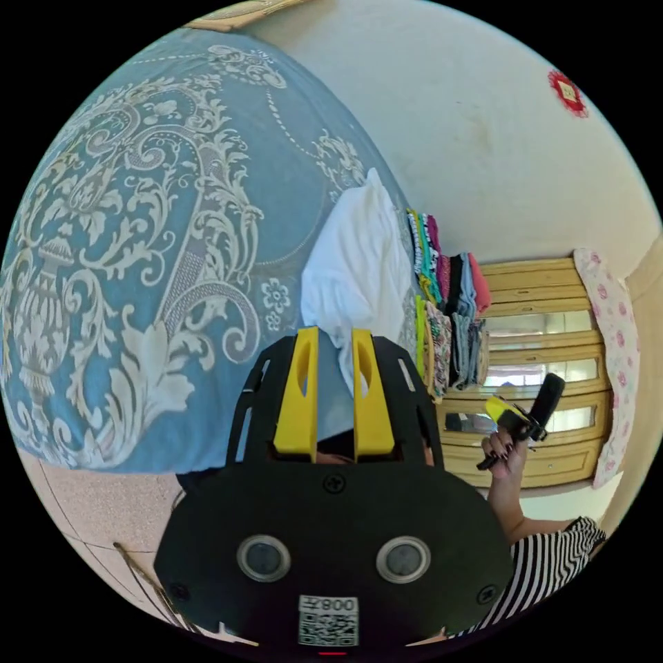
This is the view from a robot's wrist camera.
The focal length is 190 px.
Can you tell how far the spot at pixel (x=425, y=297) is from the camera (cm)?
91.8 cm
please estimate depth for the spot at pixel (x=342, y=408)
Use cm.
30.9 cm
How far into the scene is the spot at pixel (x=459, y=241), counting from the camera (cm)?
118.6 cm
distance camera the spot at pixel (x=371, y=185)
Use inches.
18.0 in
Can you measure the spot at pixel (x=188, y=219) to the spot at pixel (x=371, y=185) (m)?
0.520 m
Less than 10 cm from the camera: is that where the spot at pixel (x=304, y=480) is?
Yes
